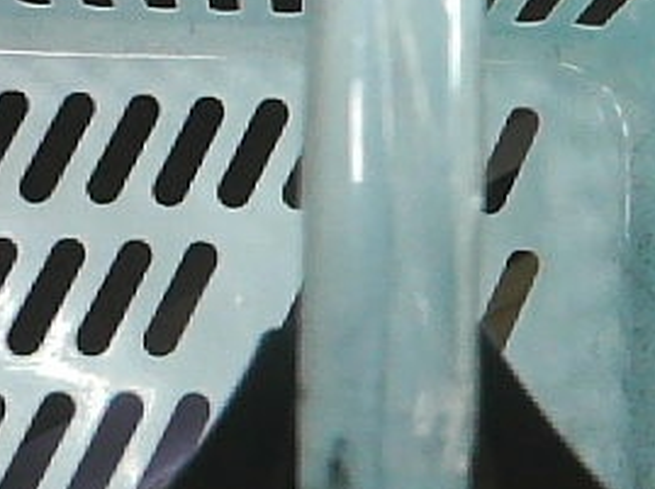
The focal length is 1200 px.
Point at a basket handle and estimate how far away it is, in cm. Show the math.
Position in the image: (393, 8)
Opposite edges: (305, 153), (483, 157)
Span in pixels = sqrt((483 - 305)^2 + (157 - 153)^2) = 178 px
Actual span ≈ 1.4 cm
Depth = focal length * actual span / span in pixels = 1200 * 1.4 / 178 = 9.4 cm
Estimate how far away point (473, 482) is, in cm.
8.5
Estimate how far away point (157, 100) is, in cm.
32.8
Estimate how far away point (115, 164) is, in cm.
32.4
